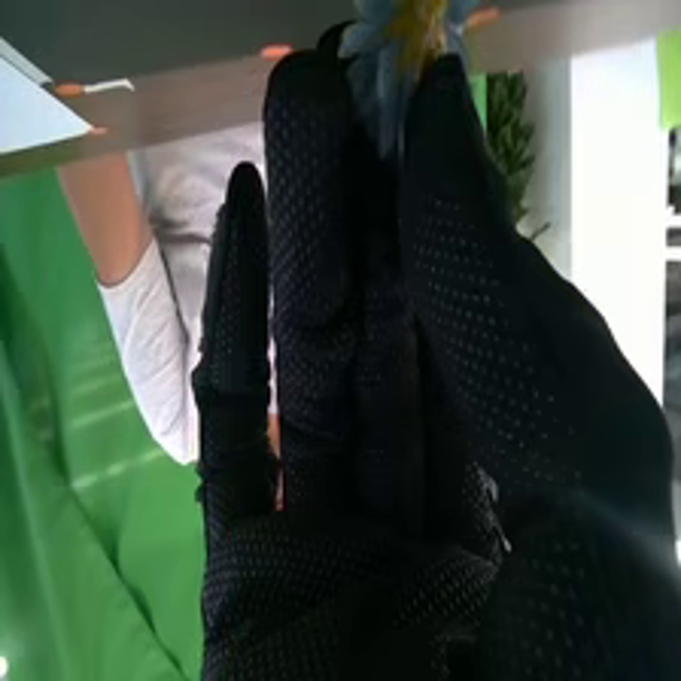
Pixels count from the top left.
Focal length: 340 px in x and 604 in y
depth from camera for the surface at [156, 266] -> The surface at [156, 266] sits about 567 mm away.
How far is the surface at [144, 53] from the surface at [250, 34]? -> roughly 53 mm
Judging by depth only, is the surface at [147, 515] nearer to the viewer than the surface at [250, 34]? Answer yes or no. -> no
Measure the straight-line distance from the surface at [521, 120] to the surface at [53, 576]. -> Looks like 3281 mm.
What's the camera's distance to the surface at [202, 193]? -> Roughly 593 mm.
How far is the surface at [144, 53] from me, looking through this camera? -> Around 173 mm.
